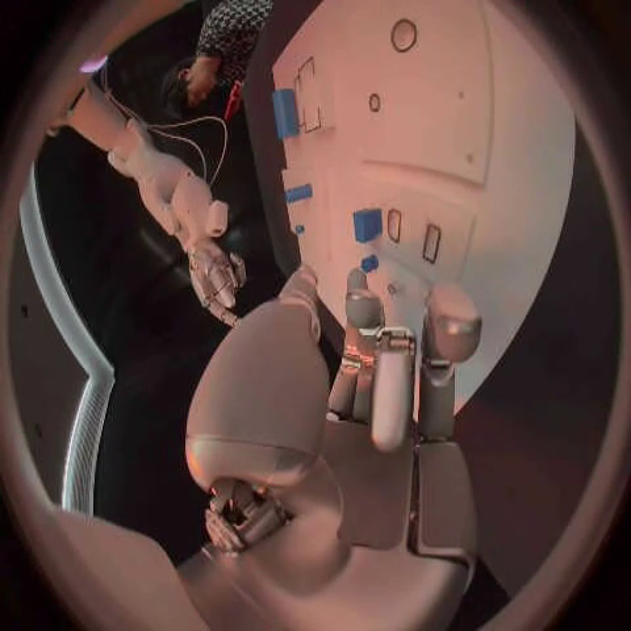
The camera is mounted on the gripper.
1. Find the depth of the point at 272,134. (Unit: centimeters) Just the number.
29.3
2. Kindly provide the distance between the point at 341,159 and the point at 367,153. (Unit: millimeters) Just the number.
45
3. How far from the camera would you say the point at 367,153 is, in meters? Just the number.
0.128
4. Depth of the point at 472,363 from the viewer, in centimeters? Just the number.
11.1
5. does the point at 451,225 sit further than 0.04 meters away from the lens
yes
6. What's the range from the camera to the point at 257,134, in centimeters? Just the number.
36.7
